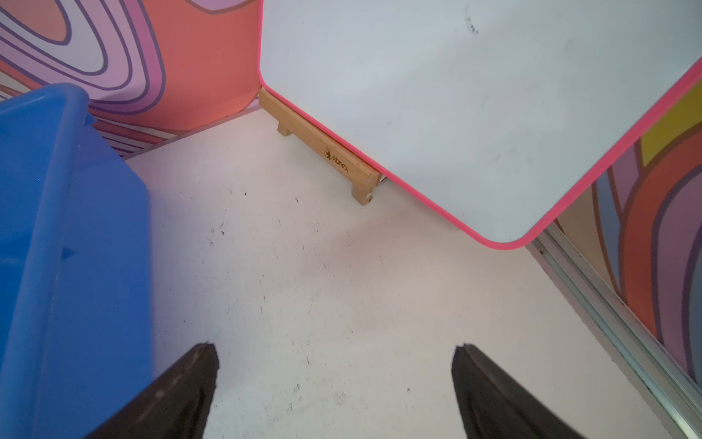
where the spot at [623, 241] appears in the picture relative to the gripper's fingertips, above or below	above
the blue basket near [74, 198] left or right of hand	left
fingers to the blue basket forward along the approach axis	126 mm
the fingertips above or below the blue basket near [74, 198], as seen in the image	below
